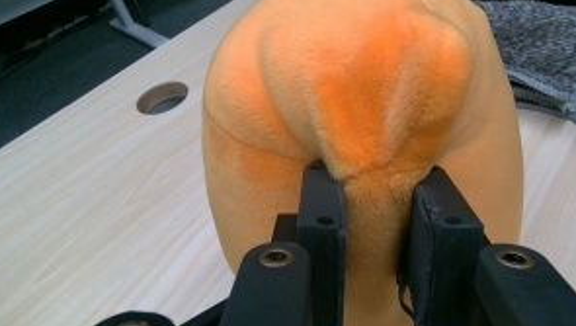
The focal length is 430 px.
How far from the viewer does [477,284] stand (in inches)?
2.74

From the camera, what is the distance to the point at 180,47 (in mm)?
479

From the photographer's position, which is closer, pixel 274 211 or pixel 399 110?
pixel 399 110

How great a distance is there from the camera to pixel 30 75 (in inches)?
76.45

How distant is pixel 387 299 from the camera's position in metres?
0.106

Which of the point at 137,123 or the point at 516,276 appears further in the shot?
the point at 137,123

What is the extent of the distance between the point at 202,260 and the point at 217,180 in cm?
15.9

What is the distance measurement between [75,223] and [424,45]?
0.999 ft

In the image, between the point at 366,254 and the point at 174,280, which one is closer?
the point at 366,254

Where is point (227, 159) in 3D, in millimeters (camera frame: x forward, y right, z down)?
(116, -16, -1)

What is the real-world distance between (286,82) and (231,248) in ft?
0.234

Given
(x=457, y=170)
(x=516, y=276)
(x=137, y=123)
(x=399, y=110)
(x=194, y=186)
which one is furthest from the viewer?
(x=137, y=123)

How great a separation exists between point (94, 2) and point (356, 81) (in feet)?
8.214

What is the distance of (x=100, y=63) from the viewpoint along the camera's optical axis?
6.215ft

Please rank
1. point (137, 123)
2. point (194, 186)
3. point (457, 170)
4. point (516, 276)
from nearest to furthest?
point (516, 276), point (457, 170), point (194, 186), point (137, 123)

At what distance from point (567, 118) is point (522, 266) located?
0.920 feet

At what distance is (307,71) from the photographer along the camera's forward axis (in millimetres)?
88

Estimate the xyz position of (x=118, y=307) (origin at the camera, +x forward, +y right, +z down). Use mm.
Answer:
(261, -100, 86)

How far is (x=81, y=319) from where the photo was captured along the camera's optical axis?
0.859 ft

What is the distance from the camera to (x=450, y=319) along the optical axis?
79 millimetres

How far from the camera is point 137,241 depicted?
29.5 centimetres

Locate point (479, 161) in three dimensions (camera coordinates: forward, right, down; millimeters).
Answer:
(111, 52, -1)

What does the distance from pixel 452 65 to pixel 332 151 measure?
0.099 feet
